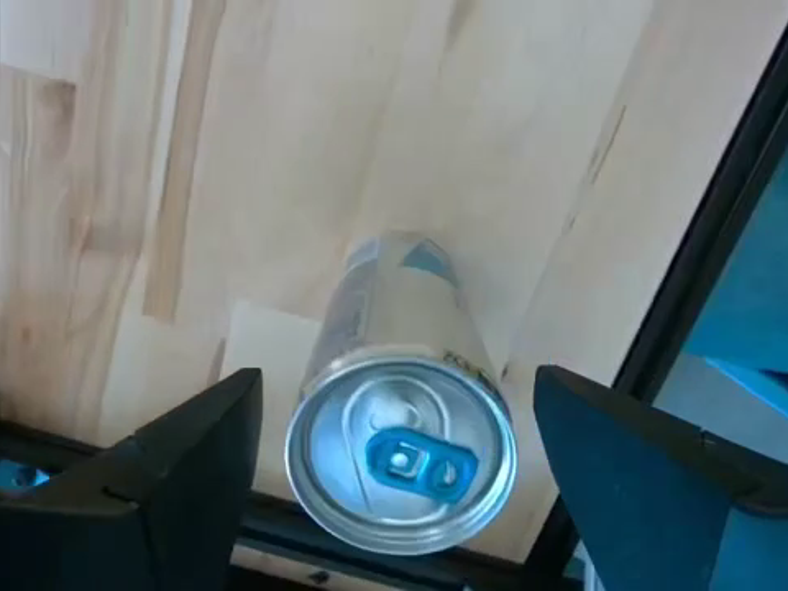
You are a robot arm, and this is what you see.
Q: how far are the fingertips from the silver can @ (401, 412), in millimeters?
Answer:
The gap is 6 millimeters.
